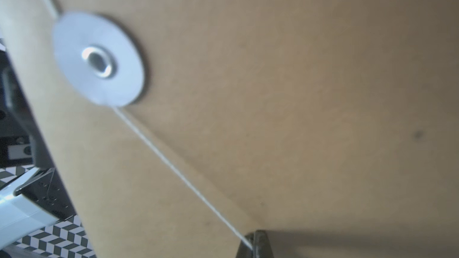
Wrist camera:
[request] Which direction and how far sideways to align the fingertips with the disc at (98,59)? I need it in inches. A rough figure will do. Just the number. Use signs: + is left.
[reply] +2
